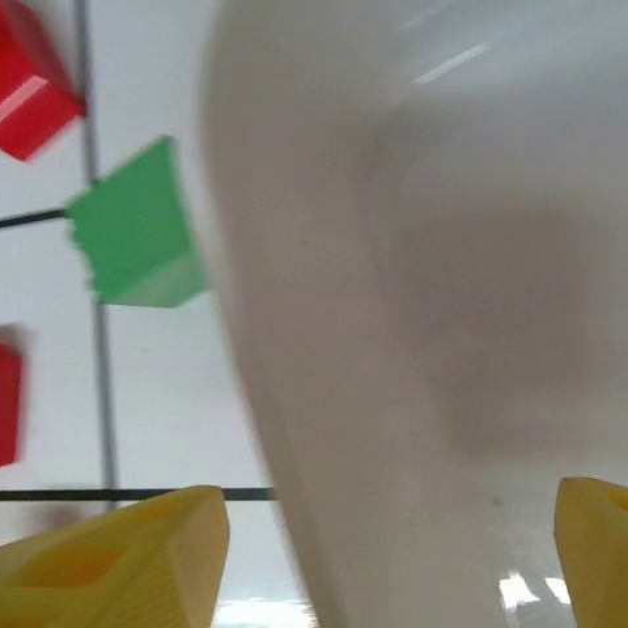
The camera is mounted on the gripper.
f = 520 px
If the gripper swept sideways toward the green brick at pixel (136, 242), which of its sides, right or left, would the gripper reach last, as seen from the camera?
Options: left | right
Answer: left
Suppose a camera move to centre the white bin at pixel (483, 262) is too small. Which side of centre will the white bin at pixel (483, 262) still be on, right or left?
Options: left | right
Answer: right
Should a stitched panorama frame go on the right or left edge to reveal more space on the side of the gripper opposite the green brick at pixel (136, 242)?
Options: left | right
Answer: right
